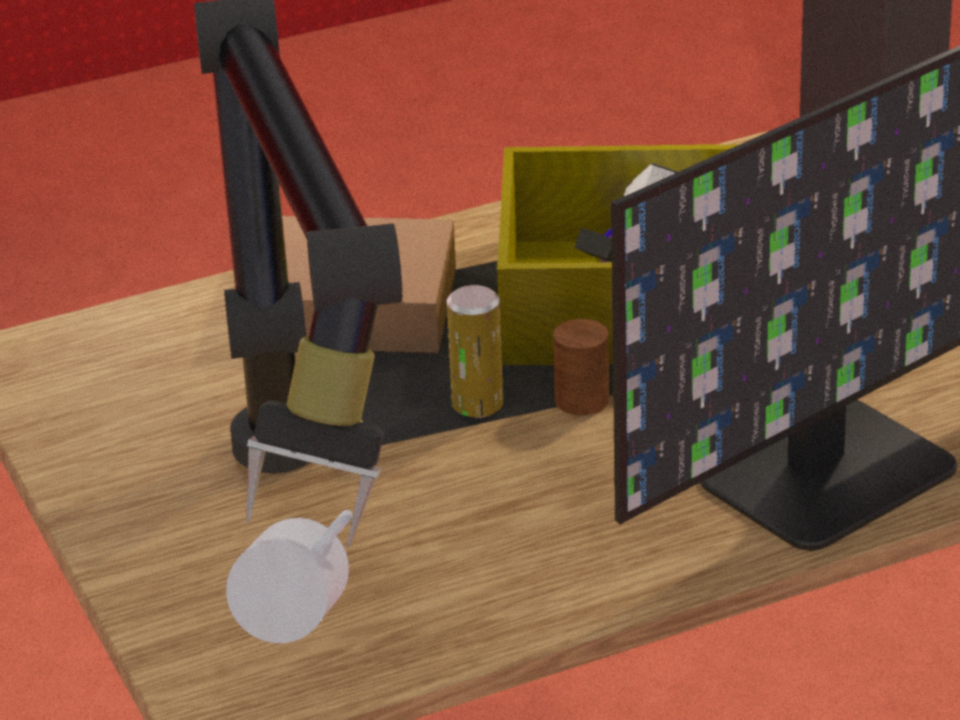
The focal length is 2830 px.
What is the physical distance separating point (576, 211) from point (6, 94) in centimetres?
247.0

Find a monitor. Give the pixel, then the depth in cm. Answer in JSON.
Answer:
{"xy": [791, 312], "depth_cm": 266.1}

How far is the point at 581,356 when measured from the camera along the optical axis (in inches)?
113.39

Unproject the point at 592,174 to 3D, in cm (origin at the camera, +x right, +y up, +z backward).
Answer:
(12.6, 20.7, -315.9)

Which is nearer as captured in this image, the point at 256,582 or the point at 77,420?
the point at 256,582

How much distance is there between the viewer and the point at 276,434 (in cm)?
246.8

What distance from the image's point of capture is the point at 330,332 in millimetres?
2434

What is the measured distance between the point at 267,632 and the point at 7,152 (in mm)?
2931

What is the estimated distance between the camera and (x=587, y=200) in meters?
3.18

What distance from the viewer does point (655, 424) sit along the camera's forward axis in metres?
2.60

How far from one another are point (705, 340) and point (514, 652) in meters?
0.34

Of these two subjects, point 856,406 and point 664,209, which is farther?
point 856,406

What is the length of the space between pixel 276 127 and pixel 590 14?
3139 mm

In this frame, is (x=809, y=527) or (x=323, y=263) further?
(x=809, y=527)

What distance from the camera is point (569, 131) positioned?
5236 millimetres

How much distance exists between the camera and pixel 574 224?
3.20 meters

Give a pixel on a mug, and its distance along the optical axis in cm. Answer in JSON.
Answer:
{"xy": [289, 579], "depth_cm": 245.4}

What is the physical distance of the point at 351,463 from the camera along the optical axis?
2464 mm

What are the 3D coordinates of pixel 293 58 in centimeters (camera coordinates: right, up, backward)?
(-36.4, 58.9, -552.3)
